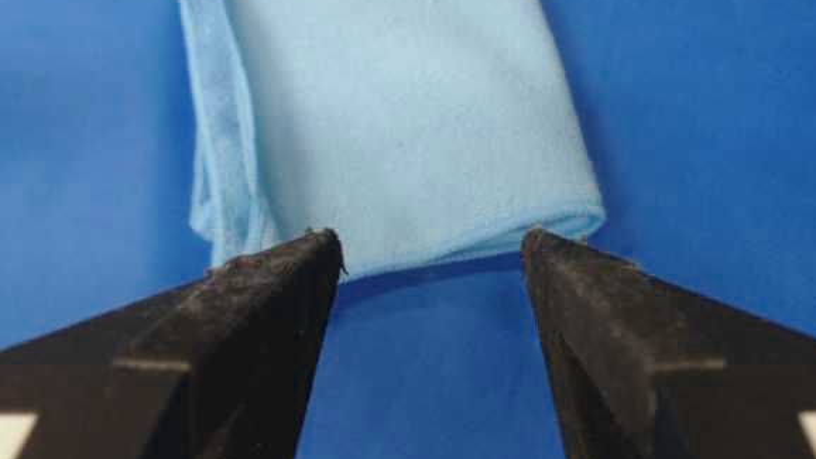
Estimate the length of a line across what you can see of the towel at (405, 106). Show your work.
Real span ≈ 14.0 cm
Edge pixels: (199, 130), (567, 88)
Apparent span = √((567 − 199)² + (130 − 88)²) = 370 px
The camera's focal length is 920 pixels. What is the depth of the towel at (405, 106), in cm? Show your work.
Depth = focal length × real span / apparent span = 920 × 14.0 / 370 = 34.8 cm
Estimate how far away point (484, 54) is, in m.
0.360
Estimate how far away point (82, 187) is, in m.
0.344
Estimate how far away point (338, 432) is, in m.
0.296
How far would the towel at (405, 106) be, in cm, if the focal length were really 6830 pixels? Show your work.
Depth = focal length × real span / apparent span = 6830 × 14.0 / 370 = 258.4 cm
